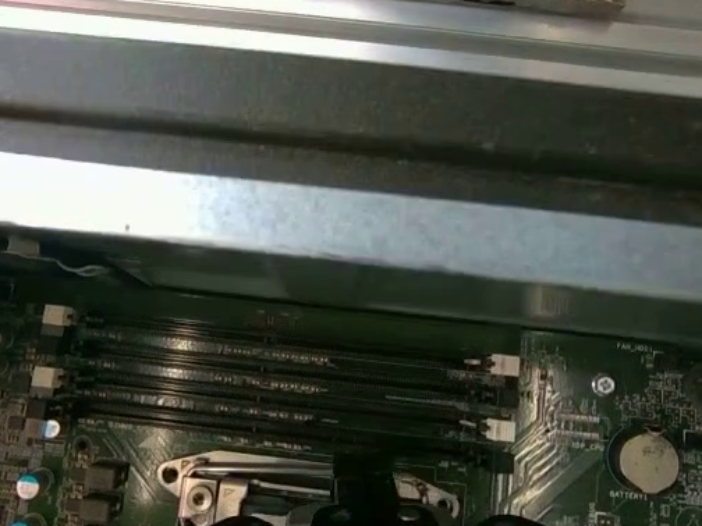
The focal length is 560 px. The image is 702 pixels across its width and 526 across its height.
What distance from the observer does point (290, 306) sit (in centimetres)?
19.4

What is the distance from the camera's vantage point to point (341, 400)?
0.19m

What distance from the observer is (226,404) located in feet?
0.62

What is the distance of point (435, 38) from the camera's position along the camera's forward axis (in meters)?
0.25

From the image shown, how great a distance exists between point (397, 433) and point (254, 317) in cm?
6.3

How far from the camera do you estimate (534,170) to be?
0.05m

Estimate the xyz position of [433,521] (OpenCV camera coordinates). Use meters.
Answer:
(0.017, 0.052, 0.111)

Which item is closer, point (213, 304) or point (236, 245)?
point (236, 245)

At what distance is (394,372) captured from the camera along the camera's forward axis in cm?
19.2

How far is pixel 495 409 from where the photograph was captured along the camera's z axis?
18.0 centimetres

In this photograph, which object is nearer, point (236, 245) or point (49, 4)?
point (236, 245)

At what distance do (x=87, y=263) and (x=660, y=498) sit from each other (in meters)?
0.21

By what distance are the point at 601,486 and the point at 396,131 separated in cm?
18.5

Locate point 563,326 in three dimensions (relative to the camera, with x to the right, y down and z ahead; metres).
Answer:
(0.072, 0.022, 0.190)

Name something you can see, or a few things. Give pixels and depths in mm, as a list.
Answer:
- cover [220, 482]: 181 mm

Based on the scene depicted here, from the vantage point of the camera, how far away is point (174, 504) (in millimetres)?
183

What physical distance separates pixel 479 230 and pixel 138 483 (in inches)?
6.94

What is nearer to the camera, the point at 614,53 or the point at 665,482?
the point at 665,482
